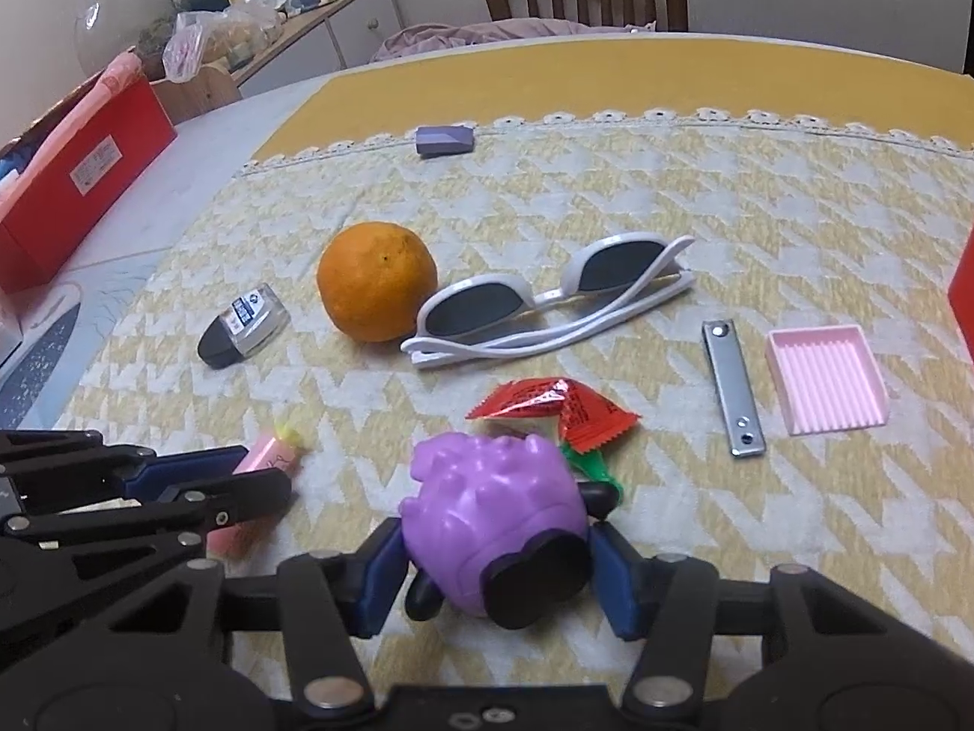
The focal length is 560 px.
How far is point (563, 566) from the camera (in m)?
0.13
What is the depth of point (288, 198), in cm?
37.2
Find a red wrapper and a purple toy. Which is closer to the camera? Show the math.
Red wrapper: at (588, 419), depth ≈ 18.8 cm
Purple toy: at (493, 524), depth ≈ 12.3 cm
Comparison: 12.3 < 18.8
Closer to the camera: purple toy
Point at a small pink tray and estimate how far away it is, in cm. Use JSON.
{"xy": [830, 386], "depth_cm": 18.7}
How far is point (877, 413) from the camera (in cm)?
17.7
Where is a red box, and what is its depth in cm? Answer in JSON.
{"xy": [52, 216], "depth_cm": 44.3}
